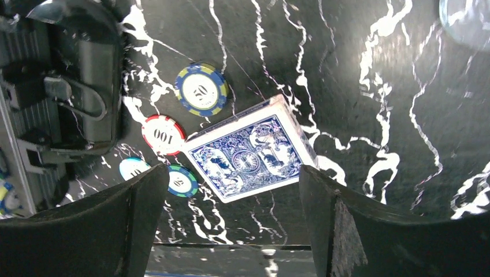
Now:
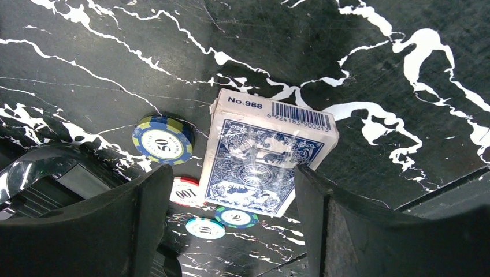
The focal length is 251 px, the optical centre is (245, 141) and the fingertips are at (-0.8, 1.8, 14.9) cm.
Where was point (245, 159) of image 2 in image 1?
[254, 146]
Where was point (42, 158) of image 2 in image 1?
[93, 15]
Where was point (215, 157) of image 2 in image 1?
[236, 131]
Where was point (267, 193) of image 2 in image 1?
[237, 180]
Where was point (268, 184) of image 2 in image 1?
[245, 174]
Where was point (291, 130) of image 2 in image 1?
[301, 152]
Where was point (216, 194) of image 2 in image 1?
[201, 154]
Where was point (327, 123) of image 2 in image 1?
[316, 165]
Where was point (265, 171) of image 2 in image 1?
[255, 164]
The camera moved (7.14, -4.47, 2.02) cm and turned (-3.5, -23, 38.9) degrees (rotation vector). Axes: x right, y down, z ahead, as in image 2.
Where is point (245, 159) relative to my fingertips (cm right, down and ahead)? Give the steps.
In image 1: (254, 146)
Lens distortion: small
Corrected for the turn = (254, 146) rotated by (3.5, 23, -38.9) degrees = (350, 88)
Shift in x = 350 − 245 = 105 px
Pixels from centre = 350 − 245 = 105 px
Depth = (focal length × move right − pixels from centre × move ahead) / shift = (251 × 7.14 − 105 × 2.02) / 105 = (1792.14 − 212.1) / 105 = 1580.04 / 105 = 15.0 cm
Right of the camera = (x − centre x) × depth / focal length = (245 − 245) × 15.0 / 251 = 0.0 cm
Down from the camera = (y − centre y) × depth / focal length = (159 − 141) × 15.0 / 251 = 1.1 cm
Offset = (right, down, depth) − fingertips = (0.0, 1.1, 15.0) − (-0.8, 1.8, 14.9) = (0.8, -0.7, 0.1) cm
If I closed now, would that point be between the fingertips? maybe
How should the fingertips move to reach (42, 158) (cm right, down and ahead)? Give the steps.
In image 1: (93, 15)
Lens distortion: small
Corrected for the turn = (93, 15) rotated by (3.5, 23, -38.9) degrees = (161, 96)
Shift in x = 161 − 42 = 119 px
Pixels from centre = 161 − 245 = -84 px
Depth = (focal length × move right − pixels from centre × move ahead) / shift = (251 × 7.14 − (-84) × 2.02) / 119 = (1792.14 − (-169.68)) / 119 = 1961.82 / 119 = 16.5 cm
Right of the camera ≈ -13.5 cm
Down from the camera ≈ 1.2 cm
Offset = (right, down, depth) − fingertips = (-13.5, 1.2, 16.5) − (-0.8, 1.8, 14.9) = (-12.7, -0.6, 1.6) cm
If I closed now, would that point be between the fingertips? no
